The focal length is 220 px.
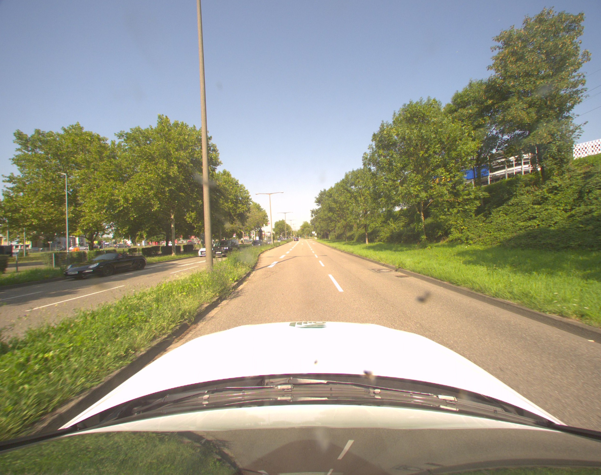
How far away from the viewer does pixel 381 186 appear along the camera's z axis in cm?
1528

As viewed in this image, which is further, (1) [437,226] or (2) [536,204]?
(1) [437,226]

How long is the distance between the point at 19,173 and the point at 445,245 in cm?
3831

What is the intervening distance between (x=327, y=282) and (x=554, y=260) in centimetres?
728

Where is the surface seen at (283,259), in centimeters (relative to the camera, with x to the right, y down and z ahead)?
(-155, 172, 1645)

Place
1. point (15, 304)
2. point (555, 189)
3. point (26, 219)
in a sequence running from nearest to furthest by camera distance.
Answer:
point (15, 304) < point (555, 189) < point (26, 219)

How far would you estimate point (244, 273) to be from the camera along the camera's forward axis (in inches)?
352

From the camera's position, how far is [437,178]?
13781 millimetres

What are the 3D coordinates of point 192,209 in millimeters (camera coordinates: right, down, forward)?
(-15088, -3589, 30152)

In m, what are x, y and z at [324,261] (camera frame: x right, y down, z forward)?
(1.32, 1.65, 14.69)

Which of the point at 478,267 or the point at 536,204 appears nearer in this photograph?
the point at 478,267

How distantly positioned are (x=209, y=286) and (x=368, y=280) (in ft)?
17.0

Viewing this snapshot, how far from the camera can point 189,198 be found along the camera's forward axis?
91.4ft

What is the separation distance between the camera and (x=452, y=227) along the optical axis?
17610 mm

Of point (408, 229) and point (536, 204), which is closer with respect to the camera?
point (536, 204)

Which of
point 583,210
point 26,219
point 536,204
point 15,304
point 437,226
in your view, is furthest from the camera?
point 26,219

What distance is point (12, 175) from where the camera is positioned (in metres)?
21.7

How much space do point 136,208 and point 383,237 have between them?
27.8 meters

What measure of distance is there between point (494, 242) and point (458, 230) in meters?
5.18

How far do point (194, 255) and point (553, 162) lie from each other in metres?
32.3

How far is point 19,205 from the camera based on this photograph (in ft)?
69.6

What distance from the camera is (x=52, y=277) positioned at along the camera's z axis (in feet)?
38.3

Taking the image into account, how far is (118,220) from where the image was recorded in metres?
22.3
